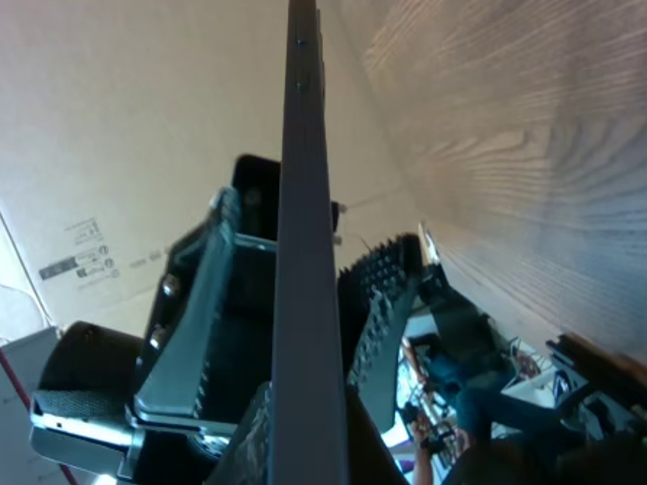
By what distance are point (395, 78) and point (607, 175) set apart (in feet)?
1.311

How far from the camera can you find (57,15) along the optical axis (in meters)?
0.748

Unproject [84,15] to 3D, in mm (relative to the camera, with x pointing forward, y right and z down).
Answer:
(752, -389, -371)

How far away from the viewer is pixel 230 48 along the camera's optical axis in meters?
0.779

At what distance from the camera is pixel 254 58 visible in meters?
0.785

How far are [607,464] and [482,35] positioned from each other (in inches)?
12.43

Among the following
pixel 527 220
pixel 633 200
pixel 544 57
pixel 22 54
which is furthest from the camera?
pixel 22 54

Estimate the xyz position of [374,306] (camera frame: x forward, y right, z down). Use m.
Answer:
(0.156, 0.017, 0.021)

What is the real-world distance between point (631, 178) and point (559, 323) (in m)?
0.220

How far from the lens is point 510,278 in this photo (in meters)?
0.533

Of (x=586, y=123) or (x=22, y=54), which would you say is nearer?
(x=586, y=123)

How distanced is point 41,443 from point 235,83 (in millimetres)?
661

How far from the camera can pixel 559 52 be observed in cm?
28.5

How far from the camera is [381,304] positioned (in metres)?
0.152

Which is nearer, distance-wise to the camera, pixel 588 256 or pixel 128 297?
pixel 588 256

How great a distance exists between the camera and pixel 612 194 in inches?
11.53

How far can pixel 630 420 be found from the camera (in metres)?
0.326
